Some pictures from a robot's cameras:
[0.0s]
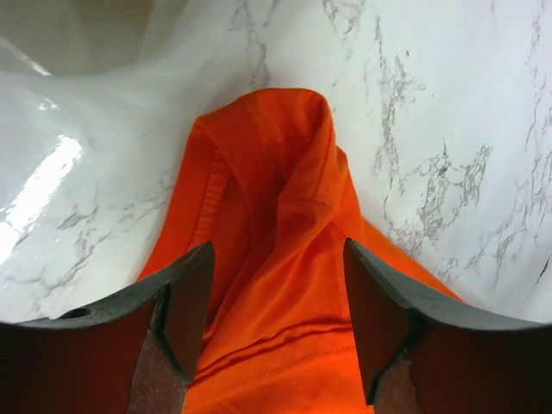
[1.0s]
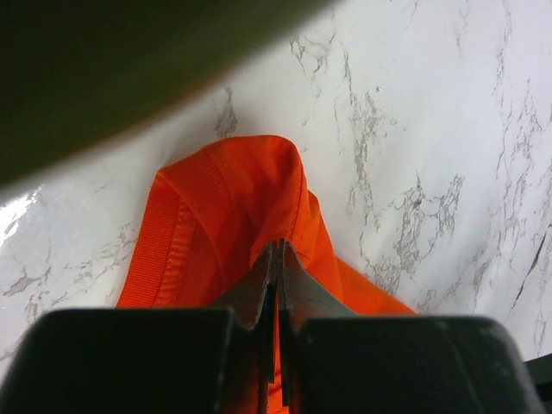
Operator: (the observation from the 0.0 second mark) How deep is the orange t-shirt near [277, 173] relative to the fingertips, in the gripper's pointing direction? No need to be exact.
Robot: About 5 cm along the axis.
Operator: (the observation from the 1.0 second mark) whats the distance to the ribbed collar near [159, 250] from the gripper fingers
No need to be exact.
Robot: It's 6 cm.
